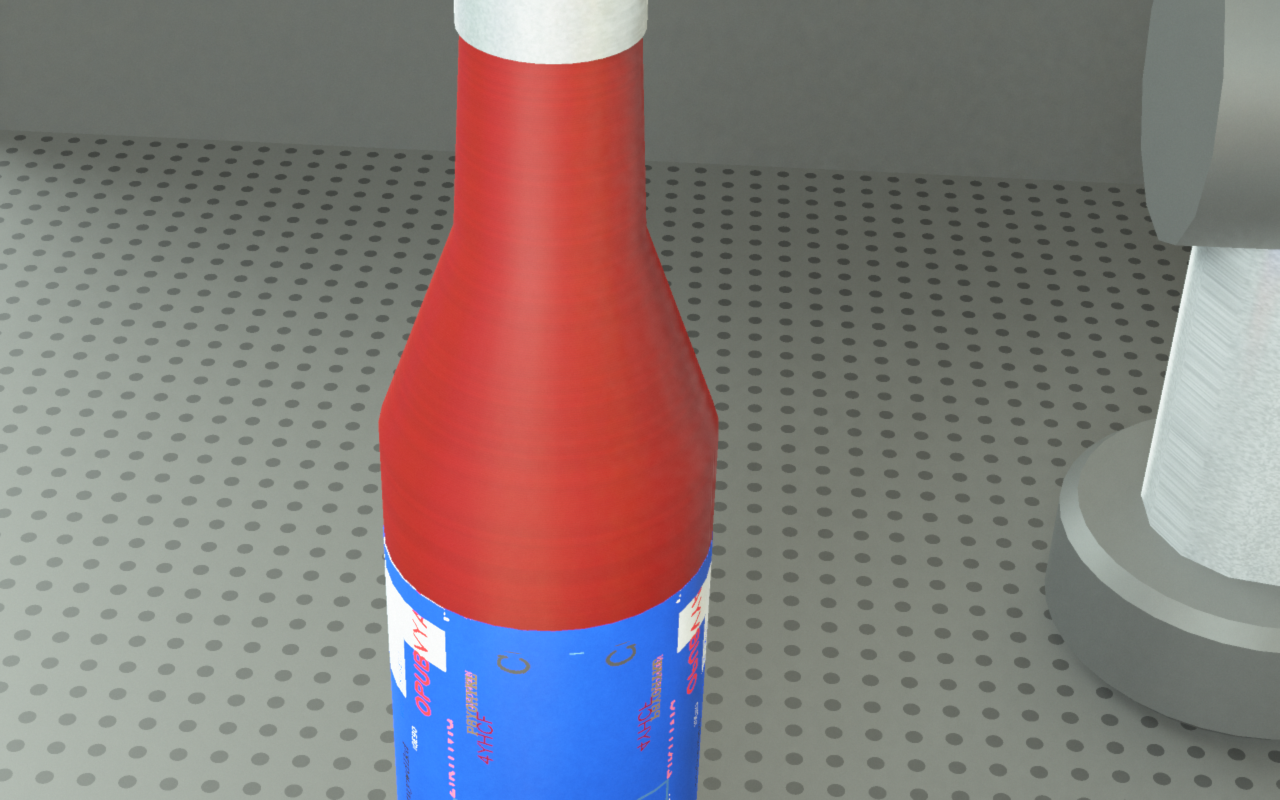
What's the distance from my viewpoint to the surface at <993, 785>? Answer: ~490 millimetres
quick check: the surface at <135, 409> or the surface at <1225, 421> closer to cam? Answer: the surface at <1225, 421>
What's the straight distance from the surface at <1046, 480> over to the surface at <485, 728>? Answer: ~263 millimetres
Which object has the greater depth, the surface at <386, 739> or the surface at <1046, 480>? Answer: the surface at <1046, 480>
